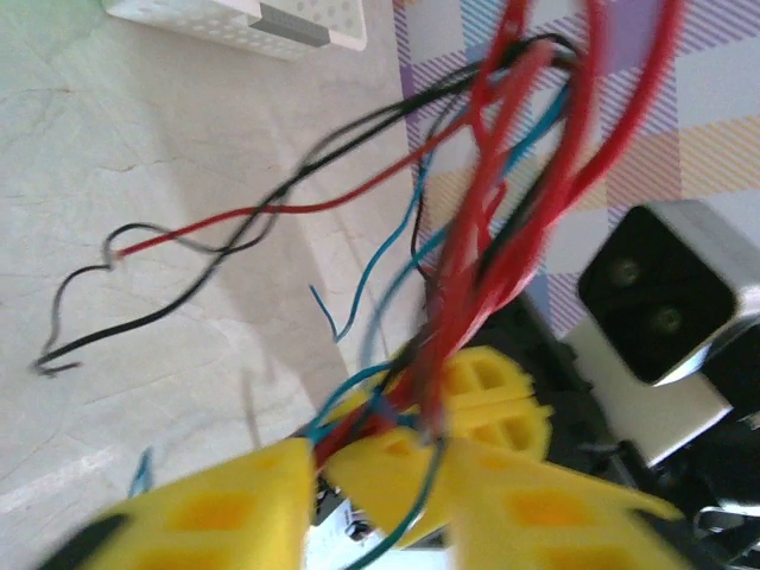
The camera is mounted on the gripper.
### Alignment to the white basket seen at (278, 29), two components please: lateral and vertical.
Left 6.6 centimeters, then up 9.2 centimeters

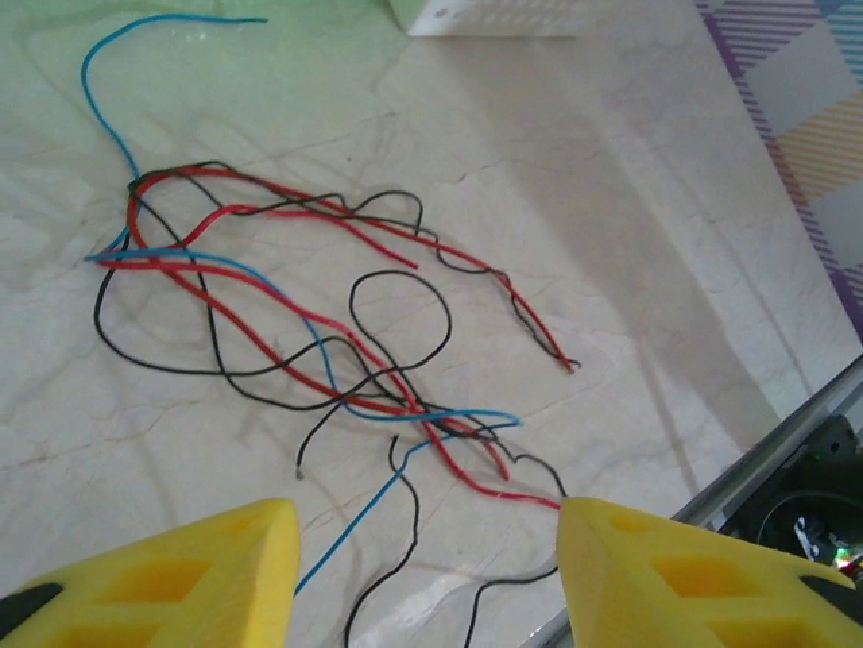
### Alignment to the white basket seen at (561, 23), two components please: lateral and vertical.
Right 10.2 centimeters, then up 10.3 centimeters

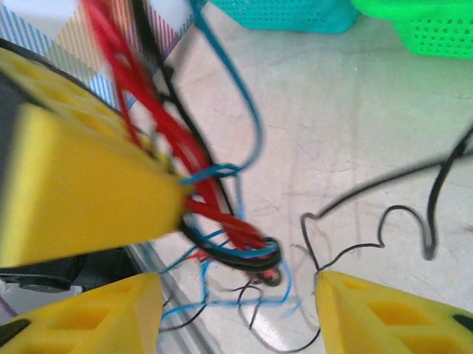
### Alignment to the green basket seen at (434, 27), two components please: lateral and vertical.
Right 16.3 centimeters, then up 7.9 centimeters

